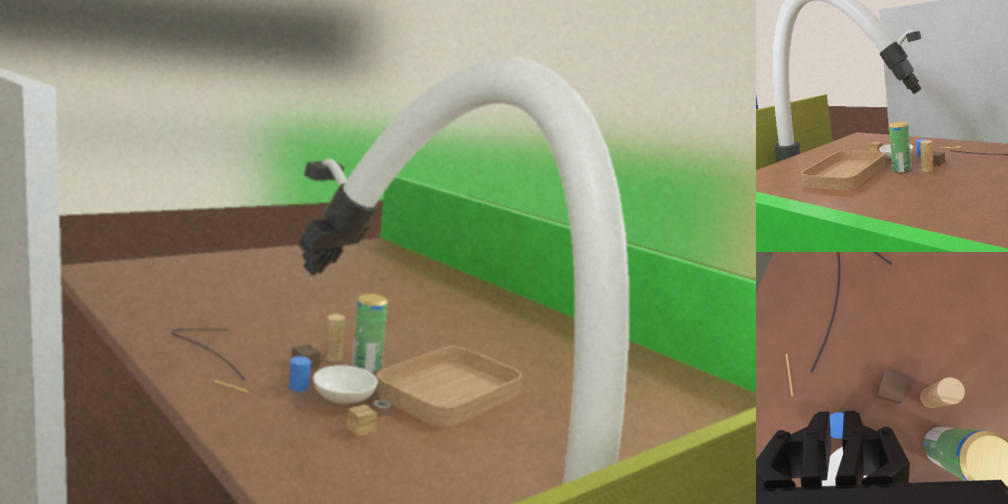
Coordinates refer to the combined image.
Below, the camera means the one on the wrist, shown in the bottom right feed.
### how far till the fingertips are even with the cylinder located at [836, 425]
The forward distance from the fingertips along the tool axis to the cylinder located at [836, 425] is 5.3in.

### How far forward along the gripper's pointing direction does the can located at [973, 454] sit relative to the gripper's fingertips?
The remaining forward travel before the fingers are even with the can located at [973, 454] is 1.6in.

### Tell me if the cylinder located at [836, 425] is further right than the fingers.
no

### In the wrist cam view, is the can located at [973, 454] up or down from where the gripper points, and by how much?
In the tool frame, the can located at [973, 454]'s up/down displacement from the approach line is 2.1in down.

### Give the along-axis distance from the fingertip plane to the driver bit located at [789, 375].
The approach depth from the fingertips to the driver bit located at [789, 375] is about 8.4in.

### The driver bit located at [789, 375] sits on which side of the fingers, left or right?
The lateral correction needed for the driver bit located at [789, 375] is to the left.

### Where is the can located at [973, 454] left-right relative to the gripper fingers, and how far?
Measured left/right from the fingertips, the can located at [973, 454] sits 4.6in to the right.

